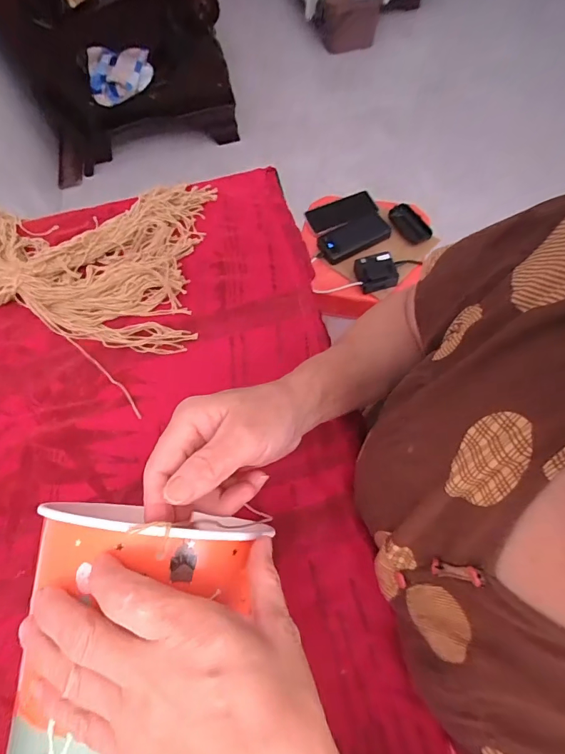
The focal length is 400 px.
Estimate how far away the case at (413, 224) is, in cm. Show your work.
Edge pixels: (393, 207), (425, 242)
Physical size across the view: about 10.7 cm
Size in the image = sqrt((425 - 393)^2 + (242 - 207)^2) = 47 px
Distance from the camera = focal length * physical size / size in the image = 400 * 10.7 / 47 = 91.1 cm
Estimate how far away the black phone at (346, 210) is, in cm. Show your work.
Edge pixels: (308, 224), (373, 200)
Physical size across the view: about 16.2 cm
Size in the image = sqrt((373 - 308)^2 + (224 - 200)^2) = 69 px
Distance from the camera = focal length * physical size / size in the image = 400 * 16.2 / 69 = 93.9 cm
